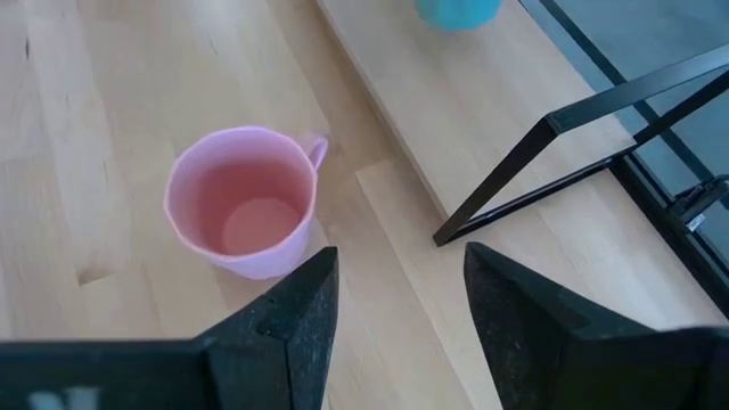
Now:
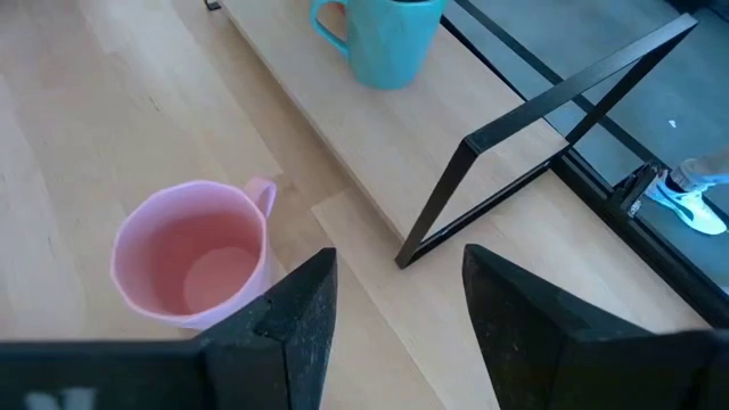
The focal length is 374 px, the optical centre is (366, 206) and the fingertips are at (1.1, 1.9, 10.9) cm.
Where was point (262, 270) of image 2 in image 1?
[306, 226]
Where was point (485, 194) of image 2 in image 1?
[538, 183]
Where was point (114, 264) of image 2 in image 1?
[167, 197]
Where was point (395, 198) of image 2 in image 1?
[444, 174]
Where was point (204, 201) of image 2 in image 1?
[255, 147]
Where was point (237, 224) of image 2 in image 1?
[285, 176]
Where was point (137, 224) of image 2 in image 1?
[189, 163]
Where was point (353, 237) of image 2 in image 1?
[395, 208]
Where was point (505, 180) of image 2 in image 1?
[560, 172]
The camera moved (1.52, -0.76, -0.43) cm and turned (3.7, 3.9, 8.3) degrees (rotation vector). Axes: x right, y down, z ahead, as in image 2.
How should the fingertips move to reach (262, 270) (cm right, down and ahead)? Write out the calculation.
Match in image 1: (306, 226)
Lens distortion: small
Corrected for the turn = (306, 226) rotated by (-3.7, -3.9, -8.3) degrees = (285, 261)
Disparity in x = 285 - 262 = 23 px
Pixels from centre = 285 - 366 = -81 px
Depth = (focal length * move right - pixels from centre * move ahead) / disparity = (374 * 1.52 - (-81) * (-0.43)) / 23 = (568.48 - 34.83) / 23 = 533.65 / 23 = 23.2 cm
Right of the camera = (x - centre x) * depth / focal length = (262 - 366) * 23.2 / 374 = -6.5 cm
Down from the camera = (y - centre y) * depth / focal length = (270 - 206) * 23.2 / 374 = 4.0 cm
From the fingertips = (right, down, depth) - fingertips = (-6.5, 4.0, 23.2) - (1.1, 1.9, 10.9) = (-7.6, 2.1, 12.3) cm
Would the fingertips close on that exact spot? no
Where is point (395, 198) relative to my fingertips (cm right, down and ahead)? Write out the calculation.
Match in image 1: (444, 174)
Lens distortion: small
Corrected for the turn = (444, 174) rotated by (-3.7, -3.9, -8.3) degrees = (414, 189)
Disparity in x = 414 - 395 = 19 px
Pixels from centre = 414 - 366 = 48 px
Depth = (focal length * move right - pixels from centre * move ahead) / disparity = (374 * 1.52 - 48 * (-0.43)) / 19 = (568.48 - (-20.64)) / 19 = 589.12 / 19 = 31.0 cm
Right of the camera = (x - centre x) * depth / focal length = (395 - 366) * 31.0 / 374 = 2.4 cm
Down from the camera = (y - centre y) * depth / focal length = (198 - 206) * 31.0 / 374 = -0.7 cm
From the fingertips = (right, down, depth) - fingertips = (2.4, -0.7, 31.0) - (1.1, 1.9, 10.9) = (1.3, -2.6, 20.1) cm
Would the fingertips close on that exact spot? no
